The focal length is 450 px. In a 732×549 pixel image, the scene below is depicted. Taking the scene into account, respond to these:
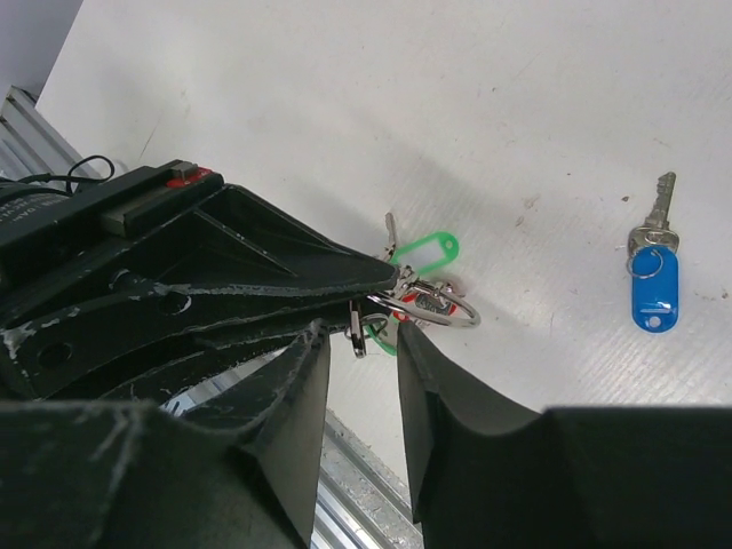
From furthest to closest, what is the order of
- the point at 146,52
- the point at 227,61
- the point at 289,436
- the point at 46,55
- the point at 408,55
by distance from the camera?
the point at 46,55
the point at 146,52
the point at 227,61
the point at 408,55
the point at 289,436

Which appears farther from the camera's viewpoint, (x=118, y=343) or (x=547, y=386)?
(x=547, y=386)

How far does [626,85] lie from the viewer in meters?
0.264

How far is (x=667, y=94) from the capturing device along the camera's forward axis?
0.837 ft

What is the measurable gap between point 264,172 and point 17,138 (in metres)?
0.391

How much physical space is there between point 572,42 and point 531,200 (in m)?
0.103

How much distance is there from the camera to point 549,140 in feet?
0.922

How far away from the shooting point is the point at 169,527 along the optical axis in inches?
1.47

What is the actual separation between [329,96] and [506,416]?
332mm

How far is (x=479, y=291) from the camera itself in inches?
11.54

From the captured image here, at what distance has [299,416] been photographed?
3.22 inches

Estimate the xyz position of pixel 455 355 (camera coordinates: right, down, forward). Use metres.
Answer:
(0.059, 0.052, 0.297)

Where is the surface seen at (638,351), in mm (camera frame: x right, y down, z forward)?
(155, 42, 252)

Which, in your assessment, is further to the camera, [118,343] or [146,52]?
[146,52]

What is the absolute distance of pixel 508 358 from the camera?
28.2 cm

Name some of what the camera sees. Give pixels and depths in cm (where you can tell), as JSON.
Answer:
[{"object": "thin silver keyring", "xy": [440, 307]}, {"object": "red cap", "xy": [406, 299]}, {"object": "blue-capped key", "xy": [653, 286], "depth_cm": 24.7}]

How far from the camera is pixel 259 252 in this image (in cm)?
16.2

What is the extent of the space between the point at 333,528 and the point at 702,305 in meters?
0.285
